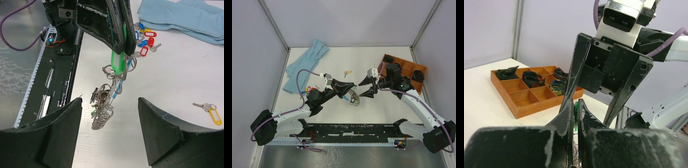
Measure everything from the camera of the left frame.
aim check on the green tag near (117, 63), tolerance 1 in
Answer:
No
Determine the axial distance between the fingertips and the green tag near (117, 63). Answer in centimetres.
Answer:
1.8 cm
